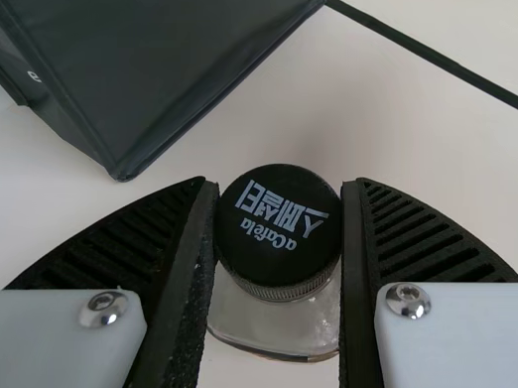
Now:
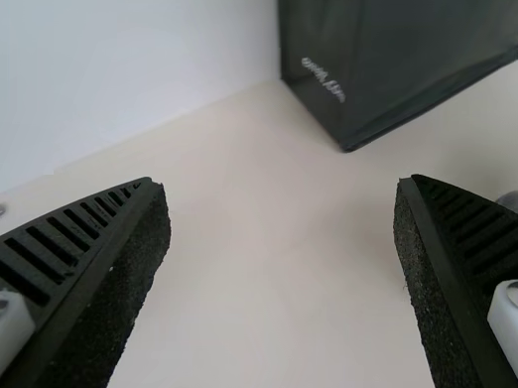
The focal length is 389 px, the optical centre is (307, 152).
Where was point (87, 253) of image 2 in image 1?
on the gripper
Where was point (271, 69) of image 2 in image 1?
[0, 95]
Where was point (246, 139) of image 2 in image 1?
out of view
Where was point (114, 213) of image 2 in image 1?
on the gripper
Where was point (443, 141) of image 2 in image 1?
[249, 129]
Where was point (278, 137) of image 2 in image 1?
[28, 187]
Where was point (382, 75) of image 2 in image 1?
[117, 78]
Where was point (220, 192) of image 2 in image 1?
out of view
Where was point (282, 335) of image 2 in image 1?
out of view
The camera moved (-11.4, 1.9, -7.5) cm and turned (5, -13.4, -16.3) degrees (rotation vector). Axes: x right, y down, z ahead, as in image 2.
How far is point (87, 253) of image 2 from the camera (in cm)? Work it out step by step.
In image 1: it moves with the camera, so can't triangulate
Depth by eye ≈ 8.5 cm
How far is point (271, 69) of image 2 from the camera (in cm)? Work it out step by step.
In image 1: (0, 95)
Lens distortion: small
Without the rotation = (0, 95) rotated by (-5, 13.4, 16.3) degrees = (148, 74)
Shift in x = 148 - 271 = -123 px
Pixels from centre = 148 - 307 = -159 px
Depth = (focal length × move right - pixels from centre × move ahead) / shift = (389 × (-11.4) - (-159) × (-7.5)) / (-123) = (-4434.6 - 1192.5) / (-123) = -5627.1 / (-123) = 45.7 cm
